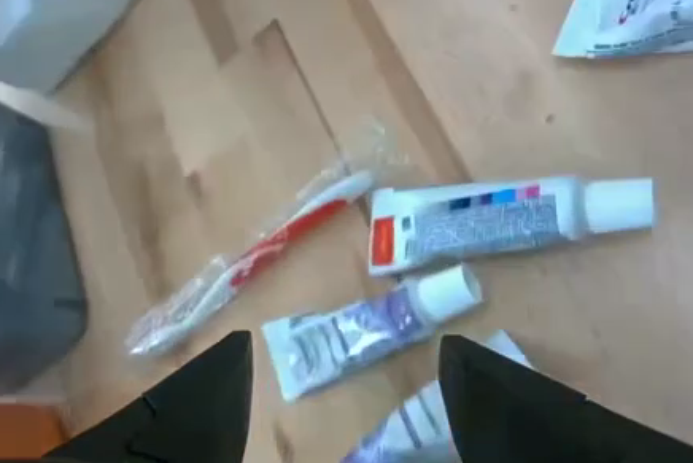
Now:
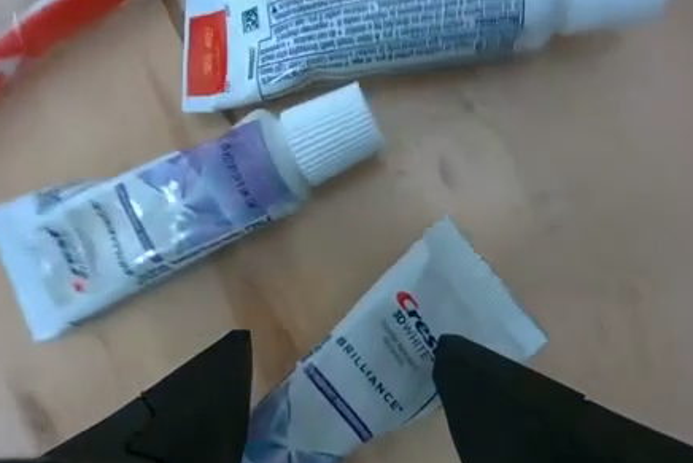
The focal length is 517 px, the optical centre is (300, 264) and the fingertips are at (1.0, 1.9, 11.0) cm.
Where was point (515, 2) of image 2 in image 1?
[552, 223]
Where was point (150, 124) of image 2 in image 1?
[351, 279]
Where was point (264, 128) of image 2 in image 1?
[409, 291]
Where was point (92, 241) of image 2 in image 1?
[318, 347]
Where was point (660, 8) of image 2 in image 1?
[653, 220]
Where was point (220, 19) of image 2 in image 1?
[390, 222]
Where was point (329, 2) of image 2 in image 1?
[447, 220]
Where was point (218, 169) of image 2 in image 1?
[384, 312]
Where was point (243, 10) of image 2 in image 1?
[403, 217]
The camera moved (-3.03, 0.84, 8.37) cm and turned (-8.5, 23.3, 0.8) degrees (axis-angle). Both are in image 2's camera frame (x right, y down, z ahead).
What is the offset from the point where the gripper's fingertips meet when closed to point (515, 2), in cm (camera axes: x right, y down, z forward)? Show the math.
Match in image 1: (552, 223)
Lens distortion: small
Corrected for the turn = (552, 223) rotated by (8.5, -23.3, -0.8) degrees = (326, 150)
Parallax in x = 326 - 515 = -189 px
Pixels from centre = 326 - 300 = 26 px
Depth = (focal length * move right - pixels from centre * move ahead) / parallax = (517 * (-3.03) - 26 * 8.37) / (-189) = (-1566.51 - 217.62) / (-189) = -1784.13 / (-189) = 9.4 cm
Right of the camera = (x - centre x) * depth / focal length = (515 - 300) * 9.4 / 517 = 3.9 cm
Down from the camera = (y - centre y) * depth / focal length = (2 - 264) * 9.4 / 517 = -4.8 cm
Offset = (right, down, depth) - fingertips = (3.9, -4.8, 9.4) - (1.0, 1.9, 11.0) = (2.9, -6.7, -1.6) cm
Between the fingers? no
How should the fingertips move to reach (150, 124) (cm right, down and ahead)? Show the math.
Match in image 1: (351, 279)
Lens distortion: small
Corrected for the turn = (351, 279) rotated by (8.5, -23.3, -0.8) degrees = (134, 201)
Parallax in y = 201 - 124 = 77 px
Pixels from centre = 201 - 264 = -63 px
Depth = (focal length * move down - pixels from centre * move ahead) / parallax = (517 * 0.84 - (-63) * 8.37) / 77 = (434.28 - (-527.31)) / 77 = 961.59 / 77 = 12.5 cm
Right of the camera = (x - centre x) * depth / focal length = (150 - 300) * 12.5 / 517 = -3.6 cm
Down from the camera = (y - centre y) * depth / focal length = (124 - 264) * 12.5 / 517 = -3.4 cm
Offset = (right, down, depth) - fingertips = (-3.6, -3.4, 12.5) - (1.0, 1.9, 11.0) = (-4.6, -5.3, 1.5) cm
Between the fingers? no
